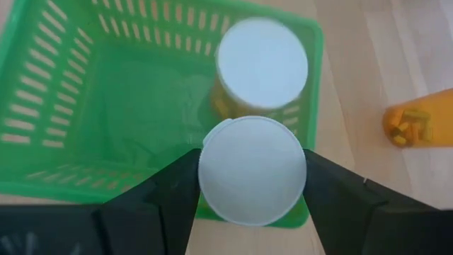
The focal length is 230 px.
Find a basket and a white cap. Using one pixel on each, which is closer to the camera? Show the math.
Basket: at (107, 66), depth: about 15.9 cm
White cap: at (252, 166), depth: about 9.3 cm
Compare the depths: 9.3 < 15.9
Closer: white cap
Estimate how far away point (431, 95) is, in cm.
16.7
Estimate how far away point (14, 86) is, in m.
0.102
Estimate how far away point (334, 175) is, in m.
0.078
